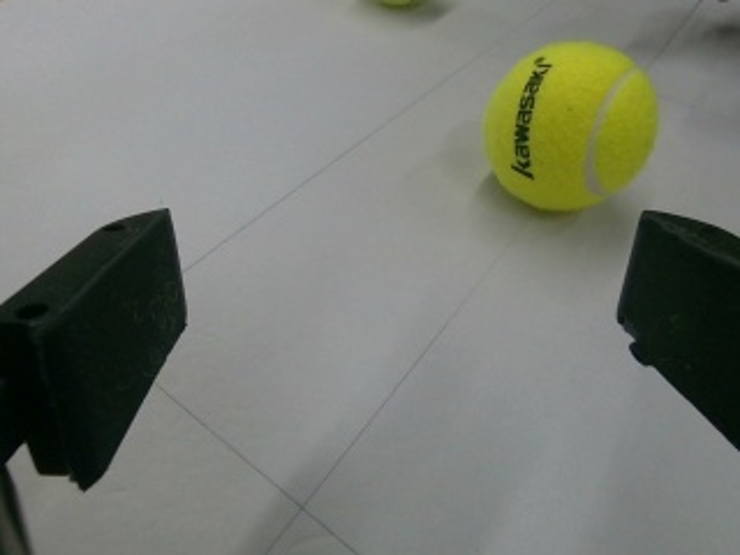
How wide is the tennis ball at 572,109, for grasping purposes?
6.4 cm
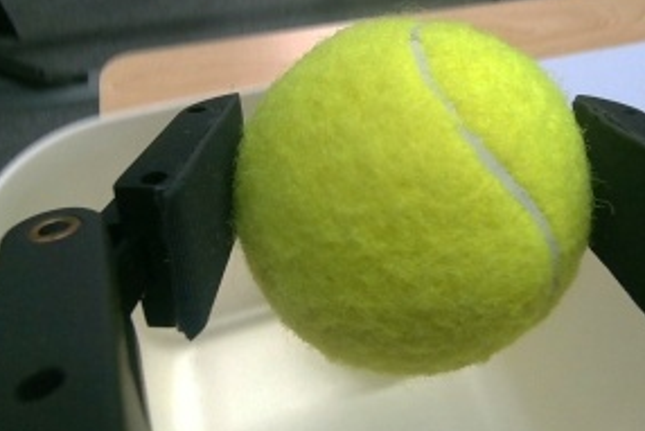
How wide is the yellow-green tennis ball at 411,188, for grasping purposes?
6.6 cm
